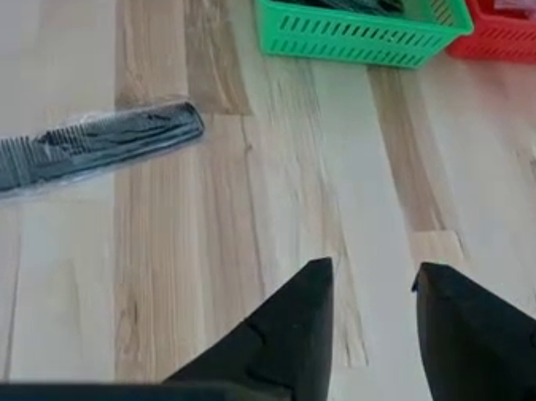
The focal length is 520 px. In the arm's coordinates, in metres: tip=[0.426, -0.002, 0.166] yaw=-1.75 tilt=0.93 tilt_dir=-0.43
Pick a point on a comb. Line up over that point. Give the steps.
Comb: pixel (10, 164)
Spot straight below the gripper: (233, 397)
Error right in the picture ≈ -0.130 m
Error up in the picture ≈ 0.107 m
Picture right, in the arm's axes = (cos(yaw), sin(yaw)) = (cos(-1.75), sin(-1.75)) = (-0.178, -0.984)
Picture up, in the arm's axes = (-sin(yaw), cos(yaw)) = (0.984, -0.178)
Move = error right × picture right + error up × picture up = -0.130 × (-0.178, -0.984) + 0.107 × (0.984, -0.178) = (0.128, 0.109) m
Target = tip + move = (0.426, -0.002) + (0.128, 0.109) = (0.554, 0.107) m
Distance to move = √(0.128² + 0.109²) = 0.168 m
Lined up before moving (within 0.02 m)? 0.168 ≥ 0.02, so no
